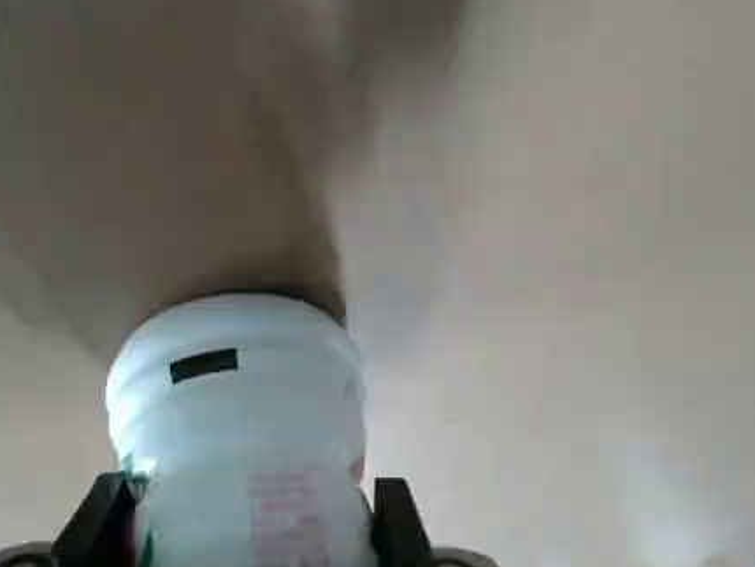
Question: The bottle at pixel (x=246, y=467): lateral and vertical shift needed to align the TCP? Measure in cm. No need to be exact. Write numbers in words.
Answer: Zero centimetres to the left, two centimetres up.

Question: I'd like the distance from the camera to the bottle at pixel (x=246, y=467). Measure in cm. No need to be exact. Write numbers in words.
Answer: Thirteen centimetres.

